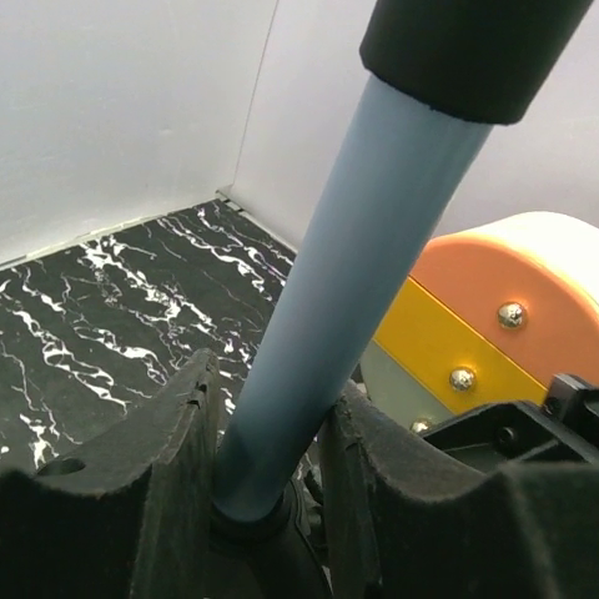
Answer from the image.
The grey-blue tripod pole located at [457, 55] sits 10.0 cm from the gripper's fingertips.
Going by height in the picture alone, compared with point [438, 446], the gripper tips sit higher.
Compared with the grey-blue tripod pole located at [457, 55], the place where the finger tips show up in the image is lower.
